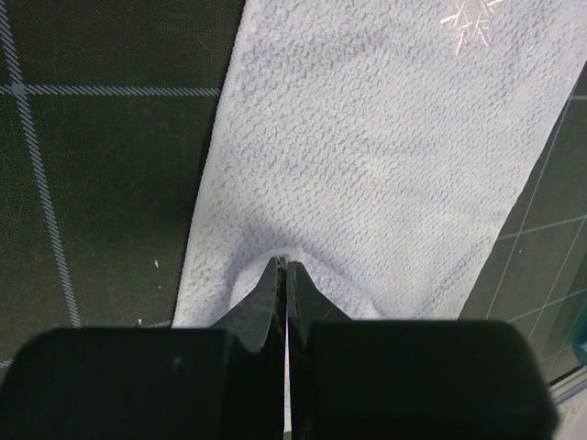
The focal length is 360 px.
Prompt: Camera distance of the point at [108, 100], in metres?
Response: 0.127 metres

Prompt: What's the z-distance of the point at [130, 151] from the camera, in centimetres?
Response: 13.8 centimetres

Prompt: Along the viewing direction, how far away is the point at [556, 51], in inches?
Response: 8.8 inches

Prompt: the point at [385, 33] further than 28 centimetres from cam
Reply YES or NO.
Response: NO

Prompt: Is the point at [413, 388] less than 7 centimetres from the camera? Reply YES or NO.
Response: YES

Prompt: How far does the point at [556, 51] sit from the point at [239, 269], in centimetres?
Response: 23.6 centimetres

